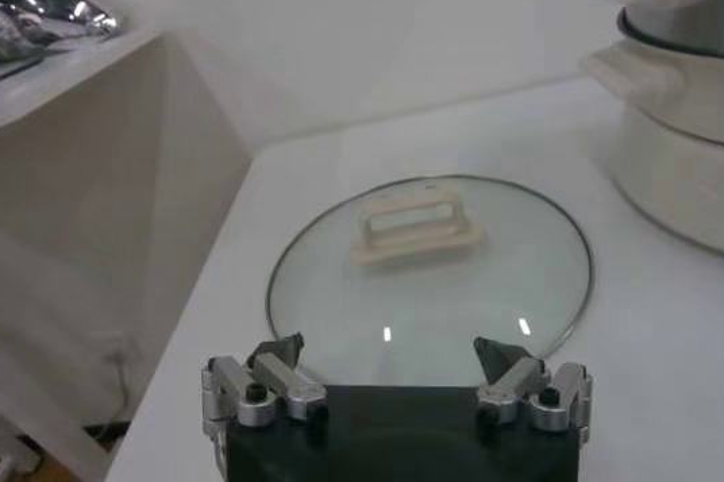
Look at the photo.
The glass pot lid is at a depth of 383 mm.
